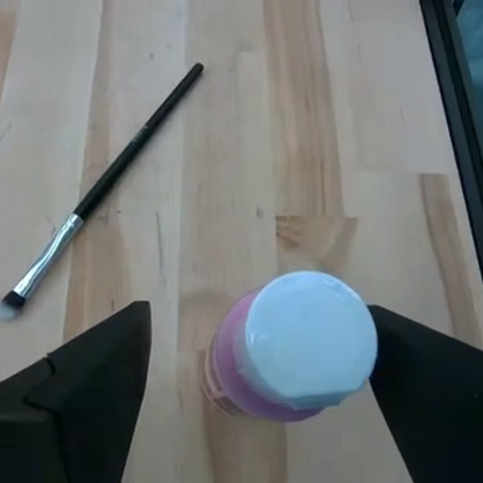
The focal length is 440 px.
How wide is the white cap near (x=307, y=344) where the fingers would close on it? ~2.6 cm
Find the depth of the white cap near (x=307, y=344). ~8.2 cm
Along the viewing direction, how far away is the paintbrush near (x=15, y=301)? ~17.4 cm
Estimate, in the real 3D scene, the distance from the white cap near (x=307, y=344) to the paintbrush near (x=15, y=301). ~13.5 cm
